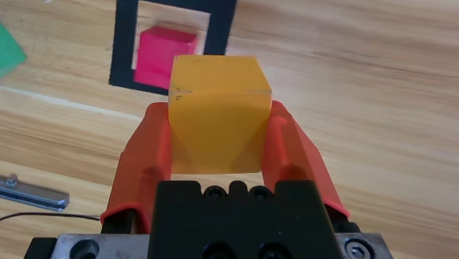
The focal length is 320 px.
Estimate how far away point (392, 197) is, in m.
0.309
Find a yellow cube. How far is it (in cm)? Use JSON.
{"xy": [219, 93], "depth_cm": 12.0}
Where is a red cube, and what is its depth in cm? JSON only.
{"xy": [162, 43], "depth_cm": 23.7}
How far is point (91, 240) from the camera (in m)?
0.078
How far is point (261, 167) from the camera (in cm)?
13.8
